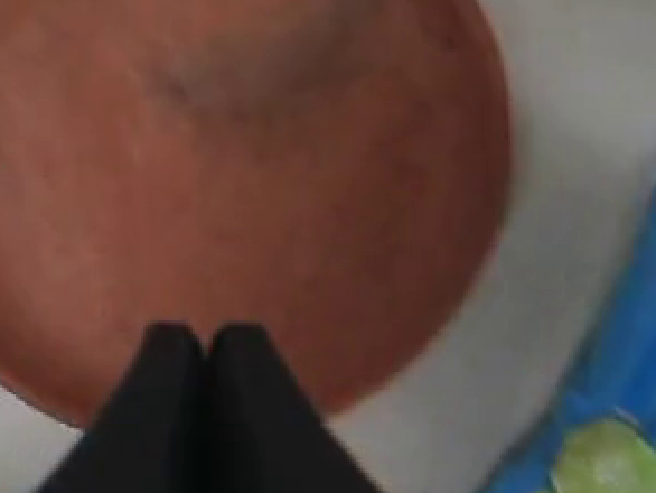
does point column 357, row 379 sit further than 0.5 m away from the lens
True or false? False
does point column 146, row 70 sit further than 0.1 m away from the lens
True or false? True
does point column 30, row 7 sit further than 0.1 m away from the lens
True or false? True
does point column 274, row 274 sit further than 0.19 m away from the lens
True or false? True
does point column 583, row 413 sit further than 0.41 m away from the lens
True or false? False
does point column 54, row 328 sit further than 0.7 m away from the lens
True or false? False
